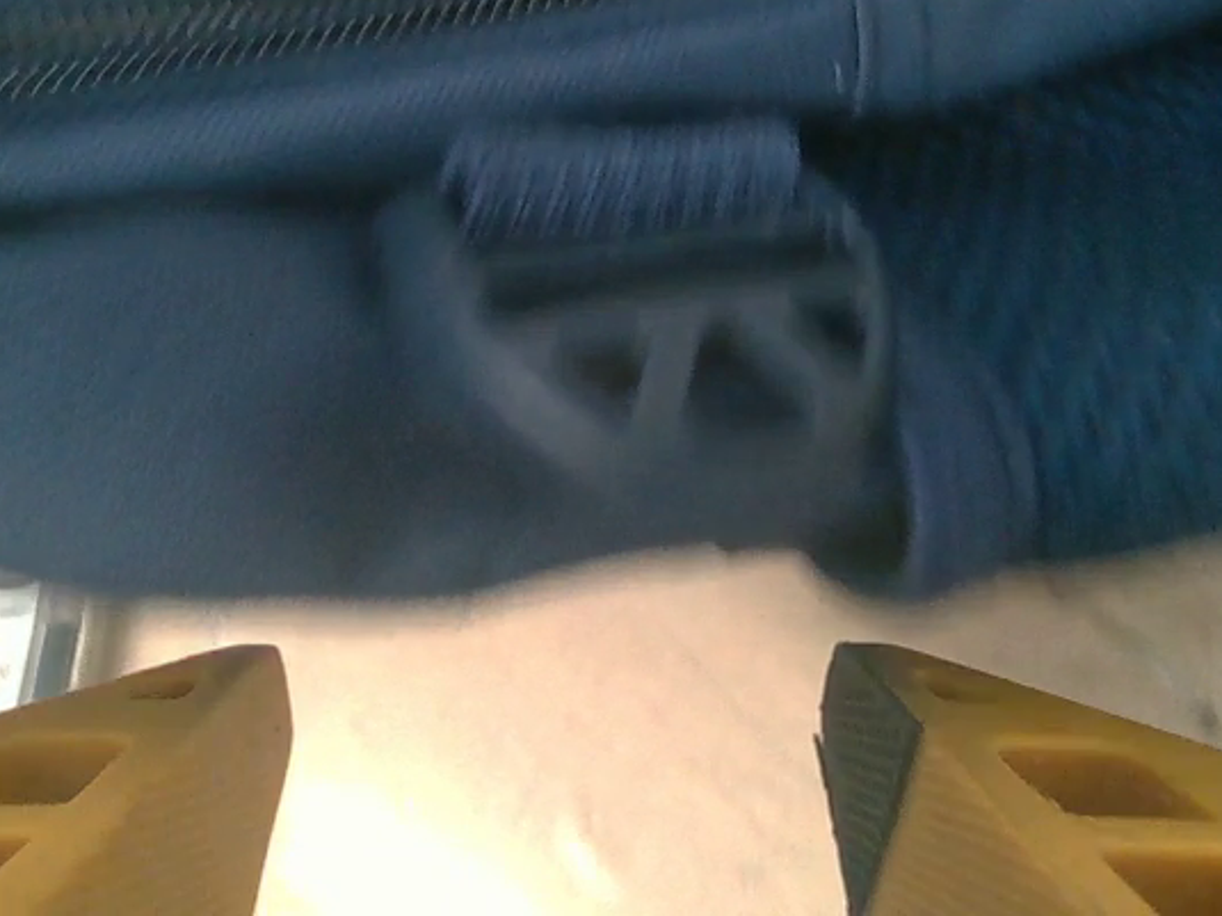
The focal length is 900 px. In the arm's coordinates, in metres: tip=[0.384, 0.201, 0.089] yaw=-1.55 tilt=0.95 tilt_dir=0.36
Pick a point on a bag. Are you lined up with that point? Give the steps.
Bag: pixel (327, 167)
Spot straight below the gripper: (750, 710)
Error right in the picture ≈ 0.002 m
Error up in the picture ≈ 0.036 m
Picture right, in the arm's axes = (cos(yaw), sin(yaw)) = (cos(-1.55), sin(-1.55)) = (0.021, -1.000)
Picture up, in the arm's axes = (-sin(yaw), cos(yaw)) = (1.000, 0.021)
Move = error right · picture right + error up · picture up = 0.002 · (0.021, -1.000) + 0.036 · (1.000, 0.021) = (0.036, -0.001) m
Goal = tip + move = (0.384, 0.201) + (0.036, -0.001) = (0.420, 0.200) m
Length of the move = √(0.036² + (-0.001)²) = 0.036 m
Lined up (within 0.02 m)? 0.036 ≥ 0.02, so no
